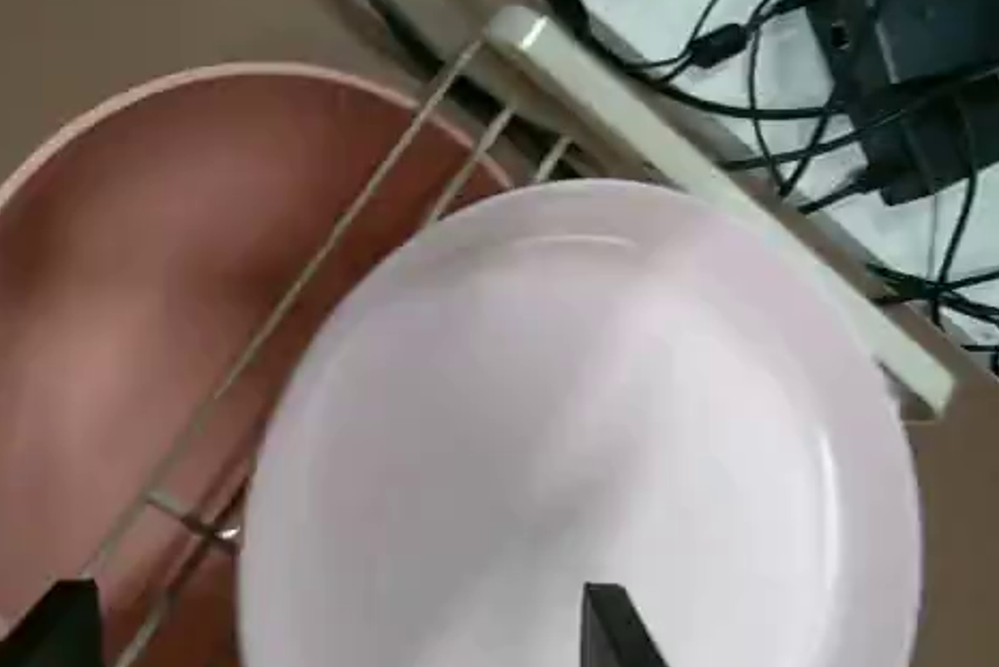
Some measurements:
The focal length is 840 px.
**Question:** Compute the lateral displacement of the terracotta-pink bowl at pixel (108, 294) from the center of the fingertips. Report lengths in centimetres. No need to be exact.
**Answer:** I'd say 10 cm to the left.

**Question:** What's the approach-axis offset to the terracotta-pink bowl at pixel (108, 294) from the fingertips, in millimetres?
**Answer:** Roughly 155 mm ahead of the tips.

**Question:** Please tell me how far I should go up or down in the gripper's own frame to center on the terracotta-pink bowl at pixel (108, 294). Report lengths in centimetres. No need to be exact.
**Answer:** You'd move 4 cm up.

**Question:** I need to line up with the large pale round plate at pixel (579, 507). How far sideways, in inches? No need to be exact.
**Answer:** Something like 2 in to the right.

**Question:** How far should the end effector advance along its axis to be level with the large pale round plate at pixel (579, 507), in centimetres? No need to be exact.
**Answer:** 6 cm in the pointing direction.

